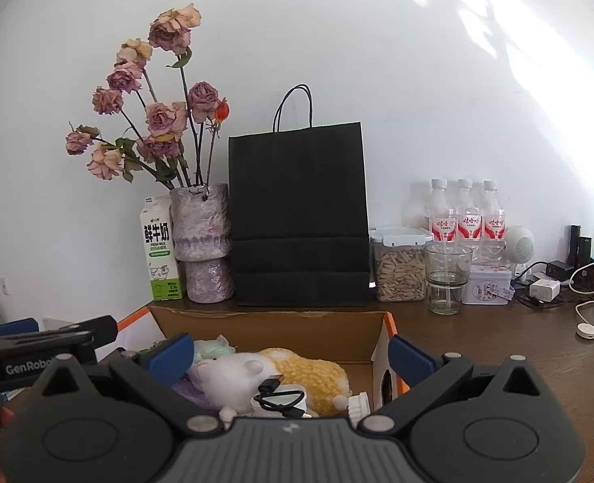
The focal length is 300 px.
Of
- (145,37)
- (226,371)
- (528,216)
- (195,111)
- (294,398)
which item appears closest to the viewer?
(294,398)

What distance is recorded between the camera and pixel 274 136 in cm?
53.2

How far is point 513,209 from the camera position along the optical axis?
1.808ft

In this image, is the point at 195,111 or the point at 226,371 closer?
the point at 226,371

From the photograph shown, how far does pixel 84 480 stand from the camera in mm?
28

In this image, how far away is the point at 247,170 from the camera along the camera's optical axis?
54.4 centimetres

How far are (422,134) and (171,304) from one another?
650 mm

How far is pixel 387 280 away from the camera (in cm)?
52.7

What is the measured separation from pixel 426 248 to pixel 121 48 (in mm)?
680

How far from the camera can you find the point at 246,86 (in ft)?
1.999

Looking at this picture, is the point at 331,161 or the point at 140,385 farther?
the point at 331,161

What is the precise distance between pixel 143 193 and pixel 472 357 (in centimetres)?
78.1

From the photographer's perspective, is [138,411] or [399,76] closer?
[138,411]

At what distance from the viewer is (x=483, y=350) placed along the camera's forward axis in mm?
329

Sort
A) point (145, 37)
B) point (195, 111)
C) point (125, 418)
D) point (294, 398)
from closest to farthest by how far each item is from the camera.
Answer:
point (125, 418) → point (294, 398) → point (195, 111) → point (145, 37)

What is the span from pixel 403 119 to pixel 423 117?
1.76 inches

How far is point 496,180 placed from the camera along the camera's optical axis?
55.0 centimetres

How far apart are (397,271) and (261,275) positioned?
0.253 metres

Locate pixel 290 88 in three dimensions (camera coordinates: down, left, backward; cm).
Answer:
(-33.6, 1.3, -59.5)

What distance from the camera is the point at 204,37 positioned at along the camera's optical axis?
23.63 inches

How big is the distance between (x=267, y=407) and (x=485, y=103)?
0.706 m

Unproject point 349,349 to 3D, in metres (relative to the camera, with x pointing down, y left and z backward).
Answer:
(0.130, -0.064, -0.343)

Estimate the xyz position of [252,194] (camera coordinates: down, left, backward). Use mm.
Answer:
(-87, 82, -546)
